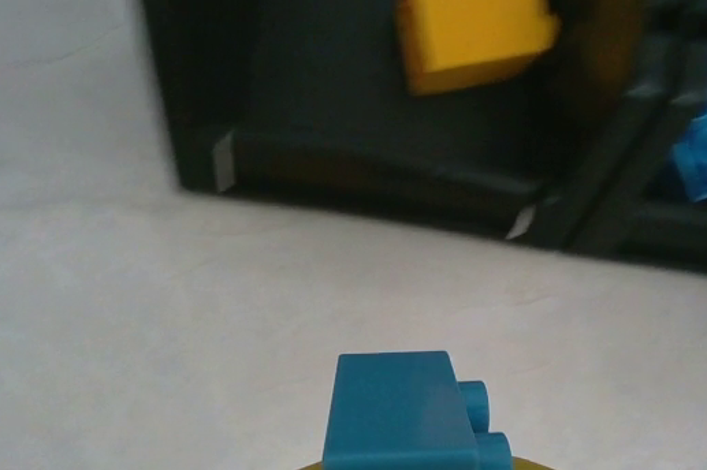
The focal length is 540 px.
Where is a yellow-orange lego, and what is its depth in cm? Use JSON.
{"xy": [475, 18], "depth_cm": 16.1}
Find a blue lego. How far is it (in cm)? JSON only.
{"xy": [412, 461], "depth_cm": 6.0}
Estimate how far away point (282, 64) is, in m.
0.185
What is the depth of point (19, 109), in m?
0.176
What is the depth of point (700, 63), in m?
0.125
